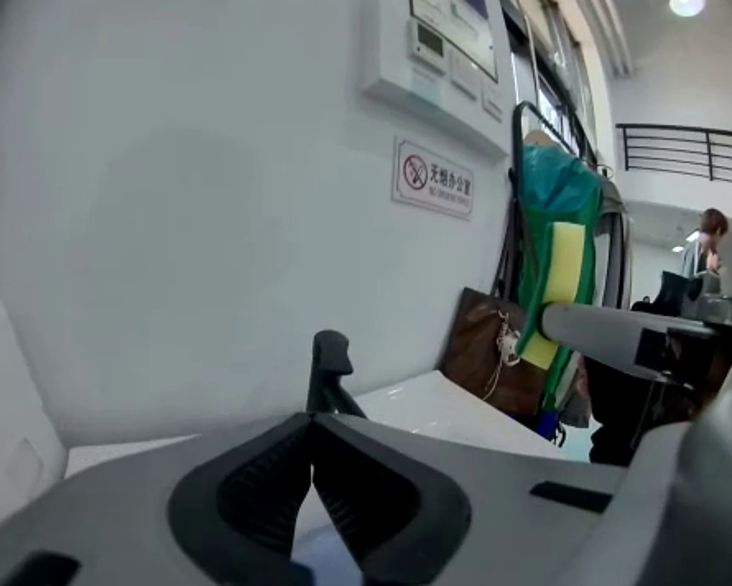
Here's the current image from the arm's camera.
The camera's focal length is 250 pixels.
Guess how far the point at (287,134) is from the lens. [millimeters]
Roughly 295 millimeters from the viewpoint.

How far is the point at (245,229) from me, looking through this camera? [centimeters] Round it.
29 centimeters from the camera.

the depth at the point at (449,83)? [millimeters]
398 millimeters or so.

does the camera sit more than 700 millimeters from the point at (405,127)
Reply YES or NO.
NO

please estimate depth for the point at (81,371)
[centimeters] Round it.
About 18 centimeters from the camera.

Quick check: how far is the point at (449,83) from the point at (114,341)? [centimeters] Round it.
70 centimeters

